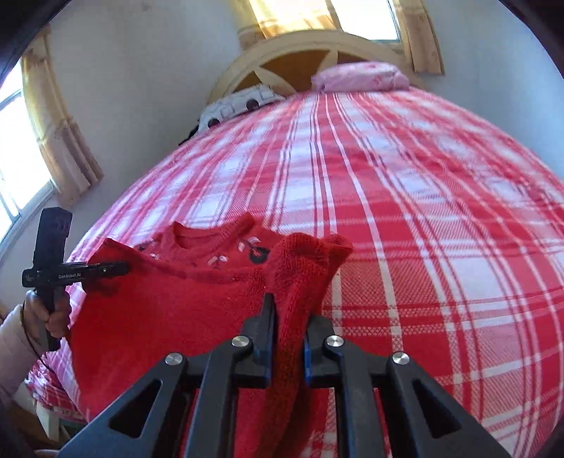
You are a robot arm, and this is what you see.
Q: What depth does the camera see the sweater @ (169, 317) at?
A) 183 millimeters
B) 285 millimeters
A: A
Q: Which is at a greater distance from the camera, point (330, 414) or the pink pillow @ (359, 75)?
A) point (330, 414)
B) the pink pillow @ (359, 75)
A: B
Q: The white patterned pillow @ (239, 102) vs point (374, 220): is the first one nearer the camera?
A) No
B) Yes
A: A
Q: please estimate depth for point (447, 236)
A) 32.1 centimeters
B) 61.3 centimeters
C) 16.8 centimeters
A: C
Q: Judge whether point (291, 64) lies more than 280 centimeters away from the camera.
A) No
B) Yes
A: A
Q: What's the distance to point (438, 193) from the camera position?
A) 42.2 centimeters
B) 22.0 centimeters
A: B
